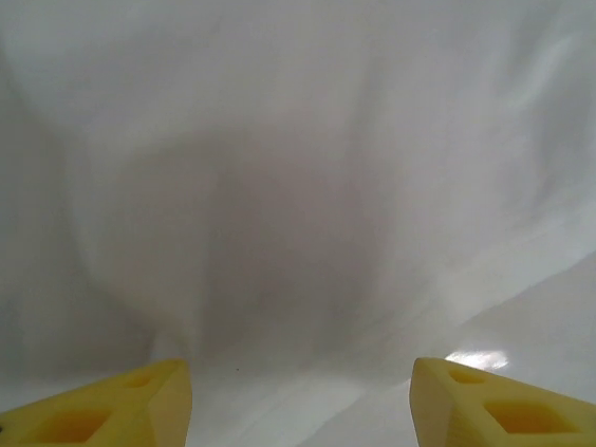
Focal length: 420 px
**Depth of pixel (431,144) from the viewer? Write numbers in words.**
thirteen centimetres

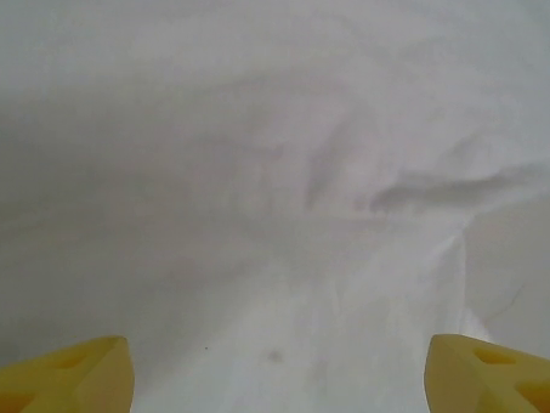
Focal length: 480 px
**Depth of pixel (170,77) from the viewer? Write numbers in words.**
seventeen centimetres

